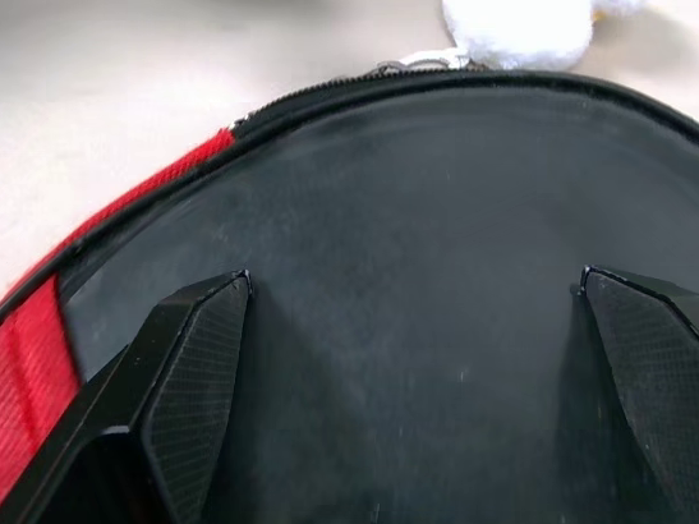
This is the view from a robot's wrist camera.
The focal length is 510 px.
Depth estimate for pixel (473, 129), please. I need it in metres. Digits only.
0.123
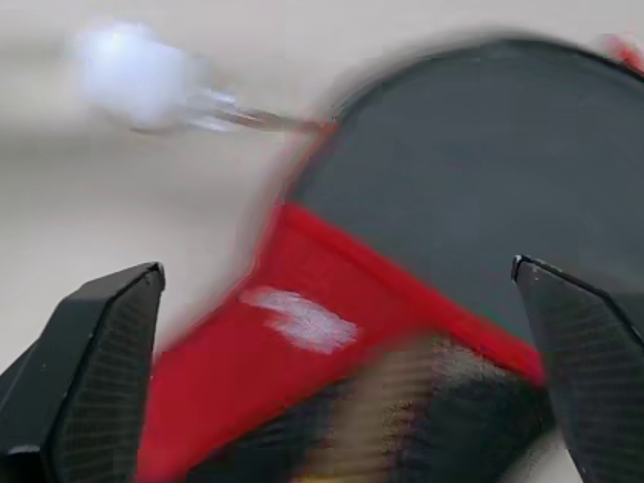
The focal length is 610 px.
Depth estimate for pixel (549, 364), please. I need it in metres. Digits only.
0.097
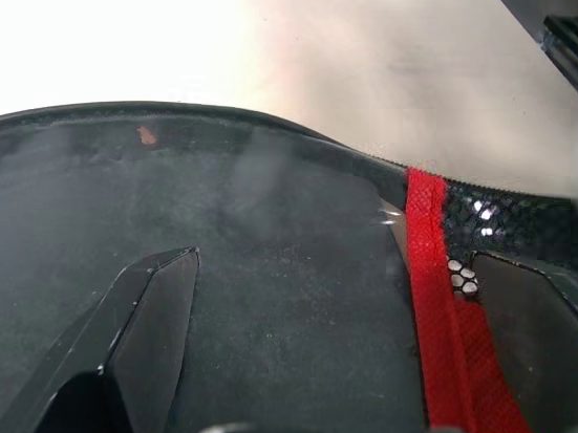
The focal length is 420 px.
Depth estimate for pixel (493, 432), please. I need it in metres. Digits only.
0.082
